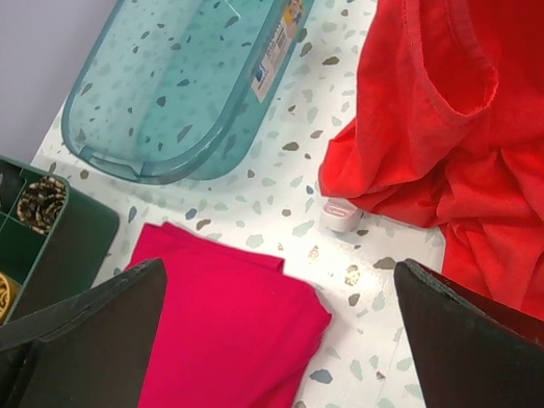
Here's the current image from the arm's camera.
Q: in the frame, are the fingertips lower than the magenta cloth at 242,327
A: no
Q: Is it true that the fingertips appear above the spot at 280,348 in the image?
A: yes
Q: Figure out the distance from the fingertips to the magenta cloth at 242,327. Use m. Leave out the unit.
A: 0.237
